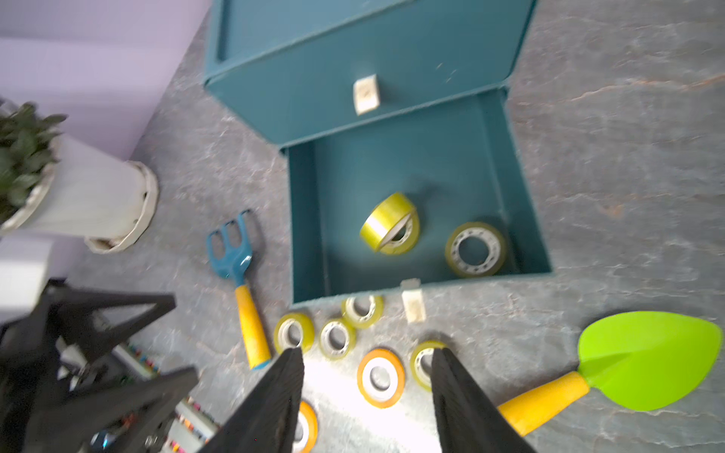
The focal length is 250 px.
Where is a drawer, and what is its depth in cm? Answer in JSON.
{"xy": [288, 55], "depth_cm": 13.9}
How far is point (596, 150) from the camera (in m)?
0.286
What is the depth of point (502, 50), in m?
0.149
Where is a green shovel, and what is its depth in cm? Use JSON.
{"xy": [648, 354], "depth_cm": 22.8}
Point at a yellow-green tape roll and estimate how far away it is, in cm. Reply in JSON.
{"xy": [474, 230], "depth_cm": 21.8}
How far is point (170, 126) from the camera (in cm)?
50.4
